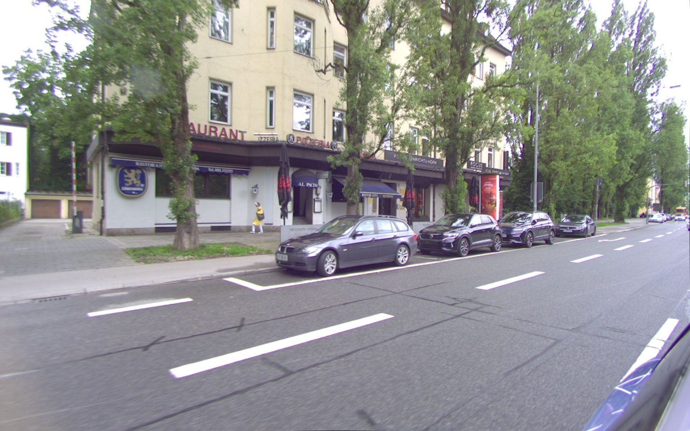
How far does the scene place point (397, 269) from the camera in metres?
9.35

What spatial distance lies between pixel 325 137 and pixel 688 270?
17.6 m

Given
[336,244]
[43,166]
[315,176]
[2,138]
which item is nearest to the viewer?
[336,244]

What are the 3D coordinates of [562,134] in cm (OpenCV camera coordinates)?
(1942, -649, 3123)

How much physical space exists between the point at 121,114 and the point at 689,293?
508 inches

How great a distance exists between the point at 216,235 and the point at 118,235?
4.24 metres

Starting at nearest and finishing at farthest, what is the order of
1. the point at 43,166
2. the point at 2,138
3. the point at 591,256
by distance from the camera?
the point at 591,256 → the point at 2,138 → the point at 43,166

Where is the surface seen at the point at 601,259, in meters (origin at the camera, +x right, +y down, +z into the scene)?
(8.41, 1.48, 11.51)

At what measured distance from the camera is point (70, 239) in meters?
14.5

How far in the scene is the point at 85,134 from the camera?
10.2 metres

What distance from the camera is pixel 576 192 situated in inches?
2065

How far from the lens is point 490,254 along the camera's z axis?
1302 centimetres

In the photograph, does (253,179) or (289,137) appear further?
(253,179)

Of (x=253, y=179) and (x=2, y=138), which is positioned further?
(x=2, y=138)

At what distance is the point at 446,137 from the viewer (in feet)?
64.2

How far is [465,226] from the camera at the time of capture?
42.5 ft

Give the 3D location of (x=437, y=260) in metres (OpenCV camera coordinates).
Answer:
(3.04, 1.50, 11.22)

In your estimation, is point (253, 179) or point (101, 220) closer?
point (101, 220)

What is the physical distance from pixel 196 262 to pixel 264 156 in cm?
999

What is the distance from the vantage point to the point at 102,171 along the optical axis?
53.1 feet

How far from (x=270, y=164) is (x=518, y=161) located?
1424 inches

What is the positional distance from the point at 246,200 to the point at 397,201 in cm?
1246

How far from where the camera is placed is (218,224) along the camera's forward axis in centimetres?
1900
